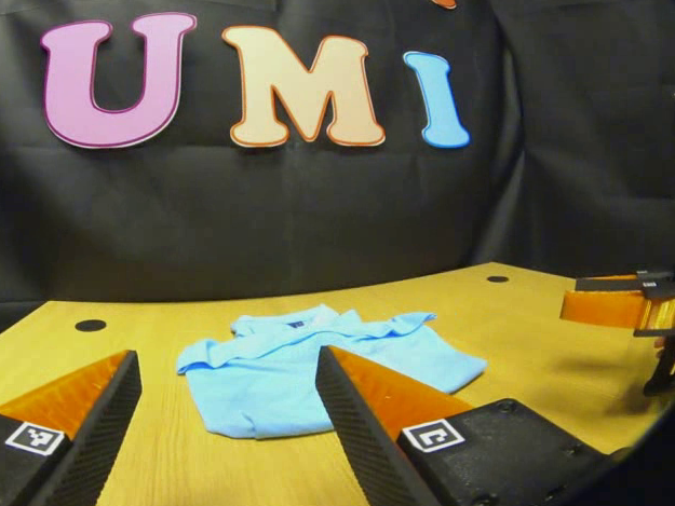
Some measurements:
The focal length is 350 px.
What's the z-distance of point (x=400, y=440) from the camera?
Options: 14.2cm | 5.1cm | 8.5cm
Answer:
8.5cm
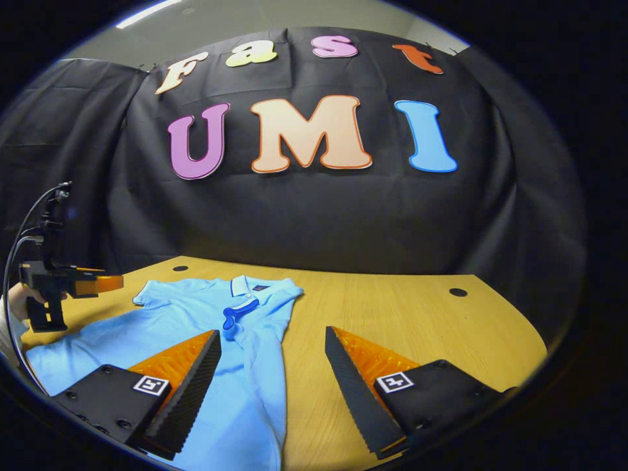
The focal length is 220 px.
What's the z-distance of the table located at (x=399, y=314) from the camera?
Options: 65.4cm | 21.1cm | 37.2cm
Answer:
37.2cm
